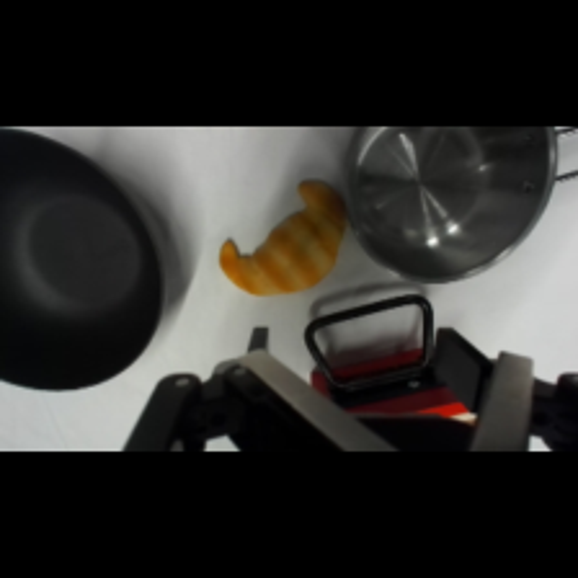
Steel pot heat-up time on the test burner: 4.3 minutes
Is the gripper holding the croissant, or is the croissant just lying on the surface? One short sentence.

The gripper isn't holding the croissant; it's lying on the white surface.

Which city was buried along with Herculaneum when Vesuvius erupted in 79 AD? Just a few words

Pompeii, in Roman Italy

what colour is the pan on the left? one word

Black

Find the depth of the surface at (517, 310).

27.9 cm

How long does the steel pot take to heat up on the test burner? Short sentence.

The steel pot takes 4.3 minutes to heat up on the test burner.

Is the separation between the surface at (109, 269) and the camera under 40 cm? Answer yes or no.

yes

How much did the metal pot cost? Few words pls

Can't tell from the photo.

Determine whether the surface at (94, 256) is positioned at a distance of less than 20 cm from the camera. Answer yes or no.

no

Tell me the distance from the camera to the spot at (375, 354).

29.2 cm

